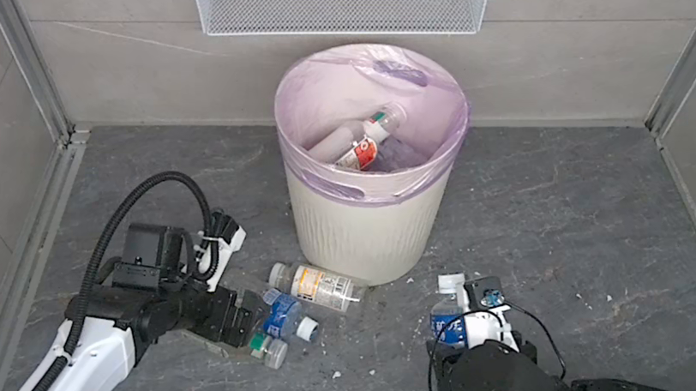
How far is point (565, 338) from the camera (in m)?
0.949
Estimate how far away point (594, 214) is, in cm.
110.0
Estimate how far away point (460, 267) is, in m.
1.032
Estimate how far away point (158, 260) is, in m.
0.665
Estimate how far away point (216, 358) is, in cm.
91.7
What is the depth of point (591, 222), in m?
1.089
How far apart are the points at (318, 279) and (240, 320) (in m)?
0.208
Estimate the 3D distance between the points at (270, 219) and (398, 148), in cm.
27.6
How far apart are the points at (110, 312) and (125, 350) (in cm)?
4.1
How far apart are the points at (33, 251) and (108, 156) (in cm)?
21.8
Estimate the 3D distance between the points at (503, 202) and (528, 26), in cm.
31.4
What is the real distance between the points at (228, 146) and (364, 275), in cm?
39.5
